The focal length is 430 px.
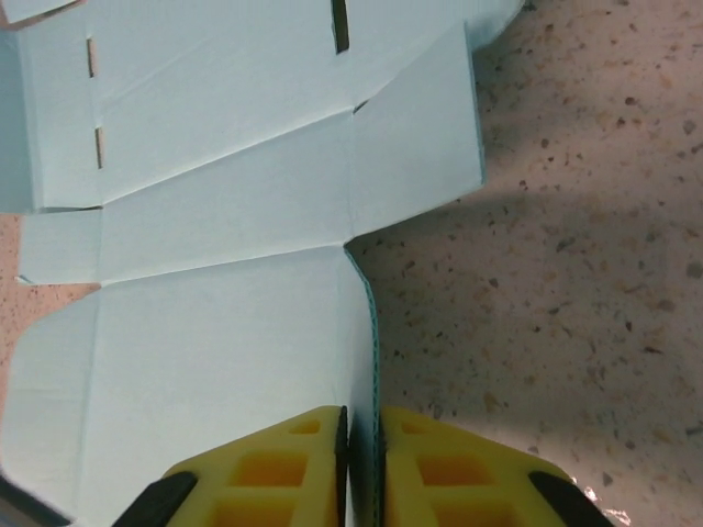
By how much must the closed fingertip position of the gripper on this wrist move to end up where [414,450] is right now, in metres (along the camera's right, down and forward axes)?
(0.008, -0.005, -0.024)

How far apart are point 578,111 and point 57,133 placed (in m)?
0.239

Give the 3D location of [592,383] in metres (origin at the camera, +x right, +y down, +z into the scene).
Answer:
(0.063, 0.030, 0.111)

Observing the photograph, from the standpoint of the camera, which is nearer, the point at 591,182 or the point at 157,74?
the point at 591,182

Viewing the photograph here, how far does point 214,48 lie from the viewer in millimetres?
168

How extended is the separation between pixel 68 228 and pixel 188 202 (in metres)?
0.083

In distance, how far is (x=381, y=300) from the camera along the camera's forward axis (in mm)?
140

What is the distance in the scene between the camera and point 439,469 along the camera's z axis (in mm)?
70

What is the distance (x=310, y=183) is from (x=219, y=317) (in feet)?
0.207

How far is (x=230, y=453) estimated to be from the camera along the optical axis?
0.069 meters

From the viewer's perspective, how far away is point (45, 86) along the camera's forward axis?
0.733ft

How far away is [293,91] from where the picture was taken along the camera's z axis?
150mm

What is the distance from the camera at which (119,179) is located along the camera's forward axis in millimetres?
199

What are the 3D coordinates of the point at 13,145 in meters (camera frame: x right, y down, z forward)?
(-0.176, -0.064, 0.221)

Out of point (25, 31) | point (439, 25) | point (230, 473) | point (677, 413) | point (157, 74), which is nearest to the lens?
point (230, 473)

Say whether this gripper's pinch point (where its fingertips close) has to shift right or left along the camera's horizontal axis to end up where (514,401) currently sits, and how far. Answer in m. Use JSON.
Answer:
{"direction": "right", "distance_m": 0.044}

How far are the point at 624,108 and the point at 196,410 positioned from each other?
171 mm

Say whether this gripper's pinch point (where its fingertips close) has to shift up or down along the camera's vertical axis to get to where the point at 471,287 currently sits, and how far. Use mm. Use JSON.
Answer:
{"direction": "up", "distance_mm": 29}

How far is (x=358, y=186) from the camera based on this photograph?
13.6 centimetres

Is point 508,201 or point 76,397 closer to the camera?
point 508,201

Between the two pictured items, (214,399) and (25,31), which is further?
(25,31)

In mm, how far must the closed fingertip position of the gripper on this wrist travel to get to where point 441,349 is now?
47

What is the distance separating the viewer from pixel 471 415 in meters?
0.127

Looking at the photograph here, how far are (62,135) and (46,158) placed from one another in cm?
1.6

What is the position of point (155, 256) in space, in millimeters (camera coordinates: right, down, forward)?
(-85, -5, 185)

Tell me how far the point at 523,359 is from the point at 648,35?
87 millimetres

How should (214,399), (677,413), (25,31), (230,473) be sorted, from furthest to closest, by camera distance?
(25,31) → (214,399) → (677,413) → (230,473)
